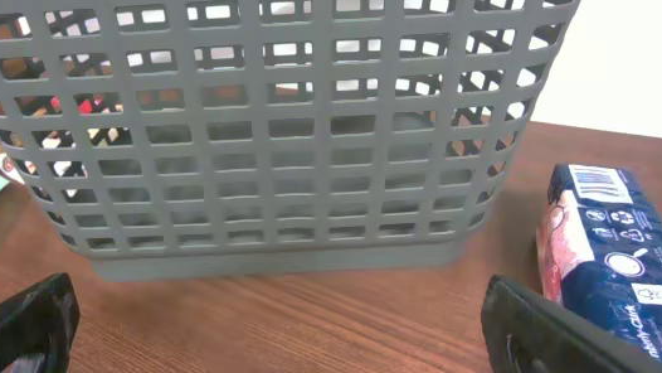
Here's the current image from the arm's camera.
Input: If the goal is to move the gripper toward the basket at <252, 83>, is the correct sideways direction left or right?
Output: left
Input: Quick check: if the gripper pushes 30 cm straight ahead, do the fingertips stop short of the basket at <252, 83>?
Output: nope
